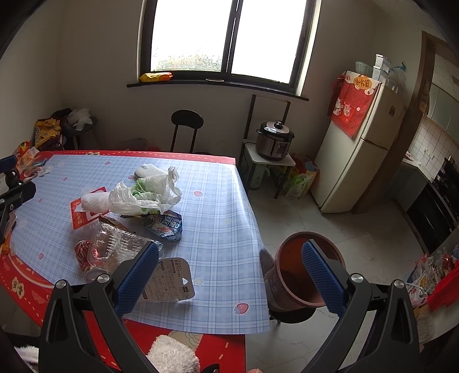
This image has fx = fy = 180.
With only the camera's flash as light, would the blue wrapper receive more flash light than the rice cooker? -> Yes.
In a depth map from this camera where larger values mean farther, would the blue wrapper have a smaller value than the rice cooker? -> Yes.
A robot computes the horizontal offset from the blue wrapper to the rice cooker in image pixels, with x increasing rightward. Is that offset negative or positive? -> Positive.
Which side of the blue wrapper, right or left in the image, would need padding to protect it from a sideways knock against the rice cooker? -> Right.
